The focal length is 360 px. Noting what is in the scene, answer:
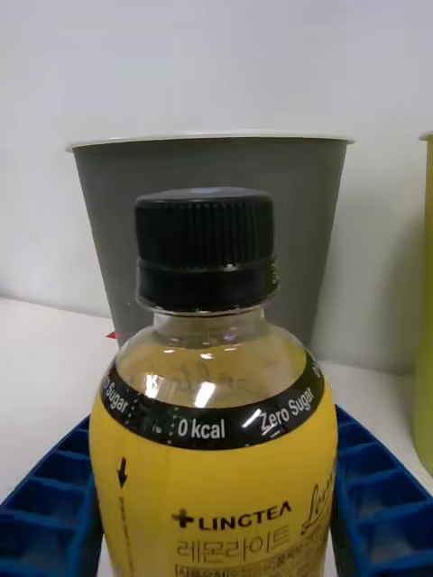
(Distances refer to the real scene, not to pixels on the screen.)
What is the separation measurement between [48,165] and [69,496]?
479mm

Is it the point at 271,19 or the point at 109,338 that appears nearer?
the point at 271,19

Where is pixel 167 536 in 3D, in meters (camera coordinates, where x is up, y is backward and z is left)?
(-0.057, -0.081, 0.011)

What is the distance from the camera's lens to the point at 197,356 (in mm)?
89

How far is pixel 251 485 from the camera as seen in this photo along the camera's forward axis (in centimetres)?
7.7

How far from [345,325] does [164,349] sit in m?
0.333

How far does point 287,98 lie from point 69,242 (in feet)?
1.170

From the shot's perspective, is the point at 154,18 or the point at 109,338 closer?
the point at 154,18

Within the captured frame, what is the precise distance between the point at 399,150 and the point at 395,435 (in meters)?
0.242

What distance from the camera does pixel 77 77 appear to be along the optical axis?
40.8cm

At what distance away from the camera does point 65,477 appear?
0.351ft

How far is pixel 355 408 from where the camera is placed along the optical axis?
321mm

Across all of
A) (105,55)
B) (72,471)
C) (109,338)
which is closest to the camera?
(72,471)

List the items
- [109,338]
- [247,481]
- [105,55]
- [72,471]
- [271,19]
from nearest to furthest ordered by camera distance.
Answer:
[247,481] → [72,471] → [271,19] → [105,55] → [109,338]

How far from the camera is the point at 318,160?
0.651ft

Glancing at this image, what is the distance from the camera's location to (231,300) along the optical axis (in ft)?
0.282

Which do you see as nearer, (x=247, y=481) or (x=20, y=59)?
(x=247, y=481)

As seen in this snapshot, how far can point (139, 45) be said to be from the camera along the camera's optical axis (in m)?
0.365

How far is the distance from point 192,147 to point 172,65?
243 mm

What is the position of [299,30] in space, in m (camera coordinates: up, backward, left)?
(0.225, -0.303, -0.073)

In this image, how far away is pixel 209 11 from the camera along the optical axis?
1.071 feet

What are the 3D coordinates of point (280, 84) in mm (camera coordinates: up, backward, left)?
(190, -325, -60)
